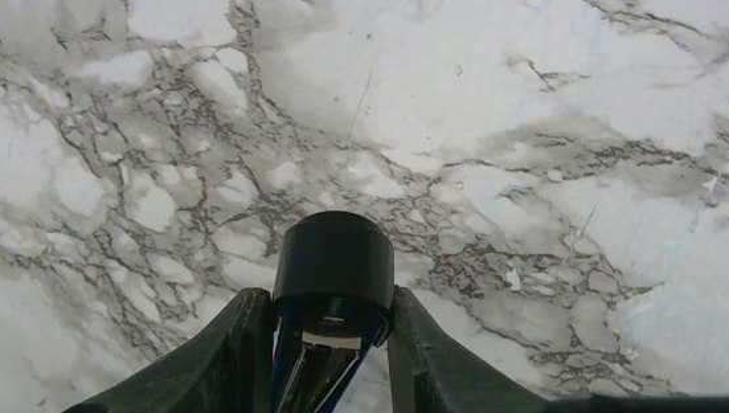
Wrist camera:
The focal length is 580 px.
Along the optical axis, the surface at (150, 180) is offset behind the surface at (627, 376) by 4.5 cm.
The surface at (15, 230) has a depth from the camera of 29.2 cm.
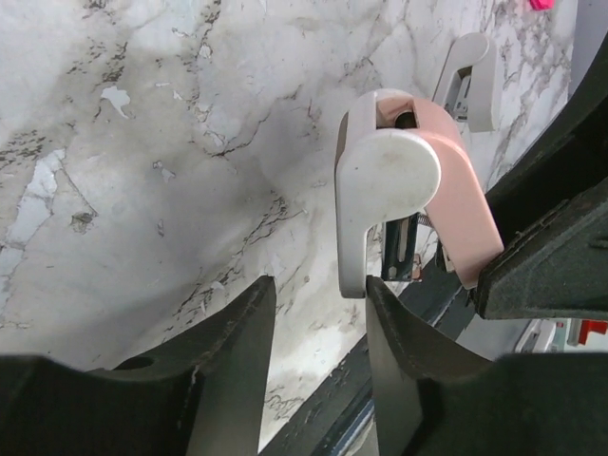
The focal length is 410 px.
Along the optical axis, the surface at (427, 270) is offset behind the surface at (358, 147) by 21.9 cm.
The surface at (119, 355) has a depth from the camera of 14.3 cm.
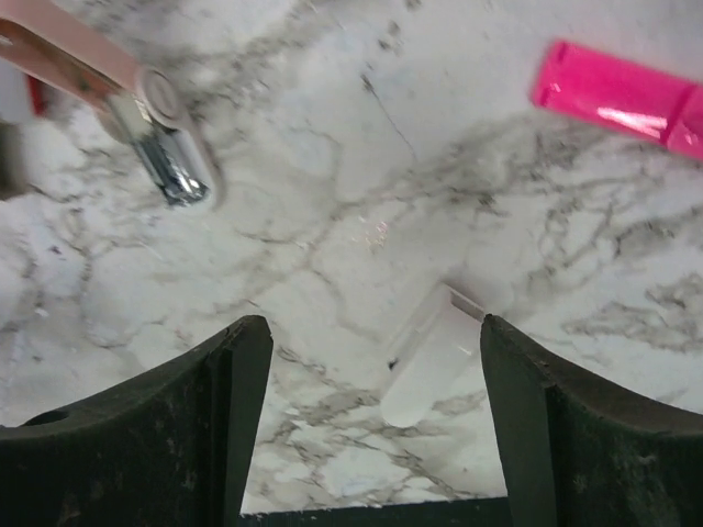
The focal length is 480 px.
The surface at (568, 419) has a depth from the camera of 7.3 cm.
